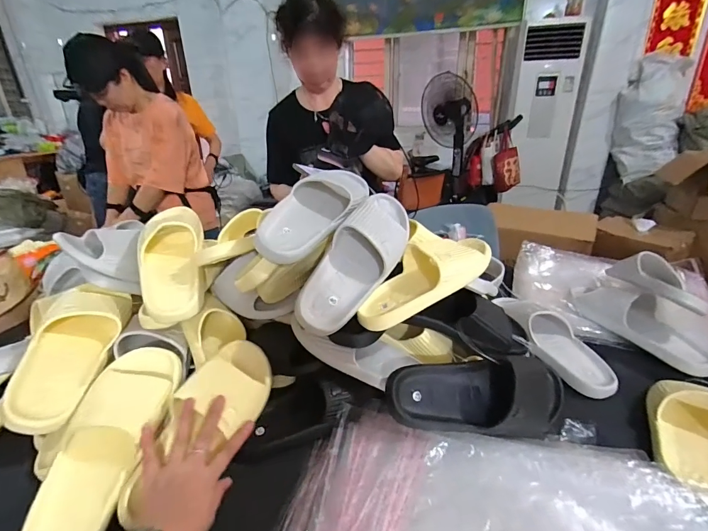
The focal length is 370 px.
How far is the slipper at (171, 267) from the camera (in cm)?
61.2
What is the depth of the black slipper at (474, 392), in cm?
52.4
